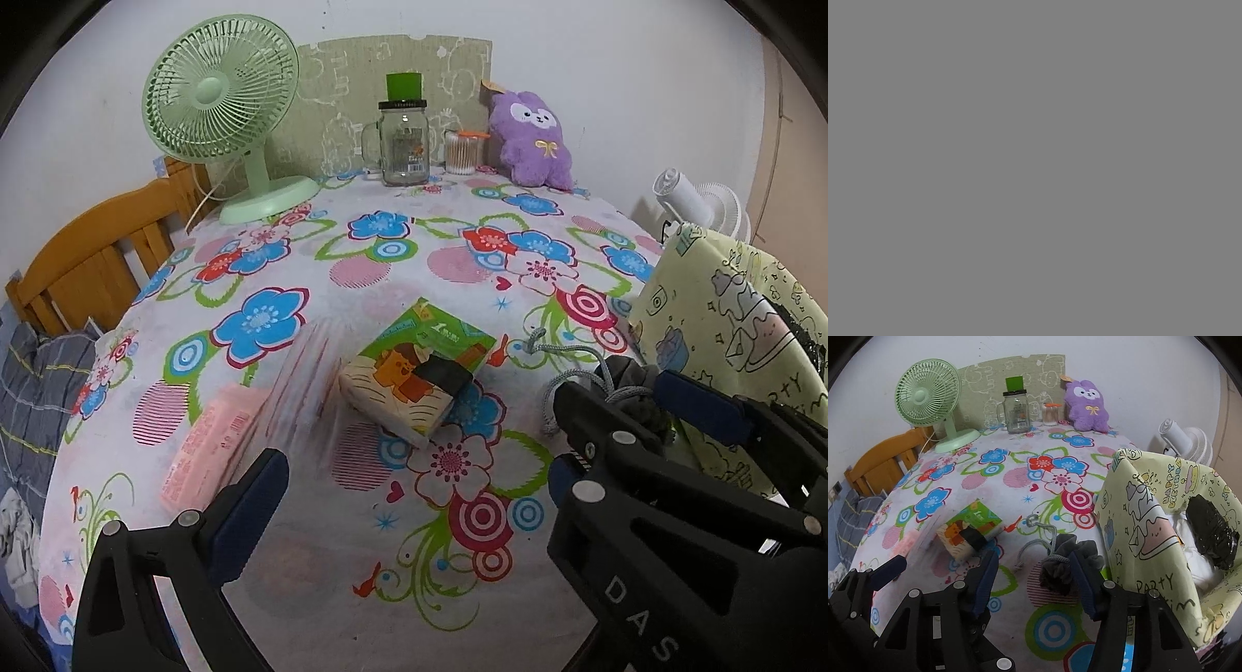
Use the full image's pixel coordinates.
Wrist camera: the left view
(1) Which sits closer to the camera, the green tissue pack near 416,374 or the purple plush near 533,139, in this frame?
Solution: The green tissue pack, I think.
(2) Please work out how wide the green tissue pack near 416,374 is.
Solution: 5.0 cm
